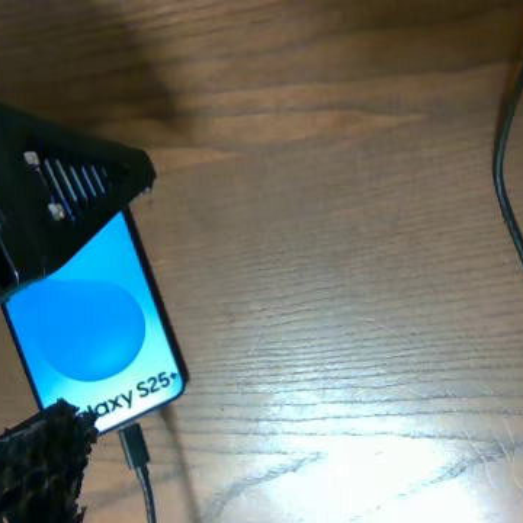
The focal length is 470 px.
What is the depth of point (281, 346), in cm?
27.4
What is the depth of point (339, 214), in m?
0.26
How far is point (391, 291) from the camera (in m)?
0.26
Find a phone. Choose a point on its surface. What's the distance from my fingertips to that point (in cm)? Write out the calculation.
Where the fingertips would meet: at (299, 432), depth ≈ 9.5 cm
Phone: at (87, 318), depth ≈ 28.1 cm
Ahead = object depth − fingertip depth = 28.1 − 9.5 = 18.6 cm
Right of the fingertips ≈ -12.7 cm
Down from the fingertips ≈ 0.1 cm
Total distance = √(ahead² + right² + down²) = √(18.6² + (-12.7)² + 0.1²) = 22.5 cm
